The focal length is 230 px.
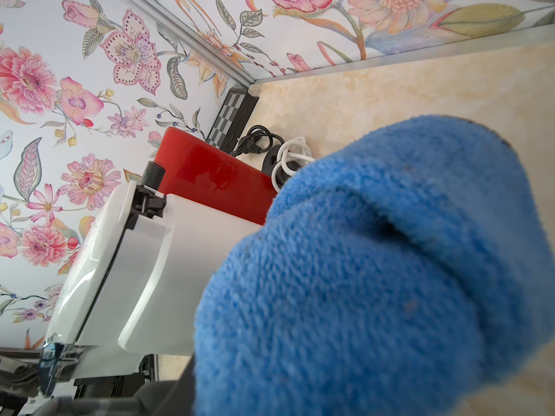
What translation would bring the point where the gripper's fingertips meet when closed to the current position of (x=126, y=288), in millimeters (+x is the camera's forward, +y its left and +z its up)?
(69, 105, -8)

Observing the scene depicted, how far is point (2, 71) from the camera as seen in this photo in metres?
0.468

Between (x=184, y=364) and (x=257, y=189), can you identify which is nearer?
(x=257, y=189)

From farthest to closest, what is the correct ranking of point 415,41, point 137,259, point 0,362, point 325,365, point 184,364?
point 184,364, point 415,41, point 0,362, point 137,259, point 325,365

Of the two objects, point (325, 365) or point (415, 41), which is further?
point (415, 41)

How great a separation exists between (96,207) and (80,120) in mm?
232

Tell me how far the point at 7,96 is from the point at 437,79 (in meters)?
0.846

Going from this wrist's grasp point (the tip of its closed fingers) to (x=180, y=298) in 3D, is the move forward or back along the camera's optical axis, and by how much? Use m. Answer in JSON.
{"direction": "forward", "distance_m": 0.085}

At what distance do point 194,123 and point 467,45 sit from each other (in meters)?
0.658

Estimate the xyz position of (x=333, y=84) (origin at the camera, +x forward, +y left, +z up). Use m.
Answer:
(0.393, -0.091, 0.193)

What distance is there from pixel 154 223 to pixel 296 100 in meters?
0.383

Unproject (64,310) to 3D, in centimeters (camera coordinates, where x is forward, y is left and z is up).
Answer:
(15.6, 15.3, -6.8)

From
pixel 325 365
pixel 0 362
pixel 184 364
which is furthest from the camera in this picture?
pixel 184 364

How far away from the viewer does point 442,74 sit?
25.7cm

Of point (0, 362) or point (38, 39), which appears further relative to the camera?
point (38, 39)

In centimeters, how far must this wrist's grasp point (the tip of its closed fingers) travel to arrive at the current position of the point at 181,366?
49.9

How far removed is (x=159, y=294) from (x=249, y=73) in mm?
678

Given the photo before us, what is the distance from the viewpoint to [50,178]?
1.890ft

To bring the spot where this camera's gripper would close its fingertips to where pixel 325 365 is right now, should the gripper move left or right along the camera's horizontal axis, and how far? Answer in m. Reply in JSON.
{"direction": "right", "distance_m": 0.017}

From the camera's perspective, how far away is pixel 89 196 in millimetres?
635

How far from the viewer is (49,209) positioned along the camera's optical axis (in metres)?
0.597

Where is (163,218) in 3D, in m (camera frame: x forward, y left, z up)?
(0.185, 0.095, -0.008)

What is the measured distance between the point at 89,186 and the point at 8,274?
0.316 meters

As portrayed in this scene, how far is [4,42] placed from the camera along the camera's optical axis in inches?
17.88

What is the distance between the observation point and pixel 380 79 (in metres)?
0.320

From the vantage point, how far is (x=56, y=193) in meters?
0.593

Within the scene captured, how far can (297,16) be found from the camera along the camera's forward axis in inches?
14.01
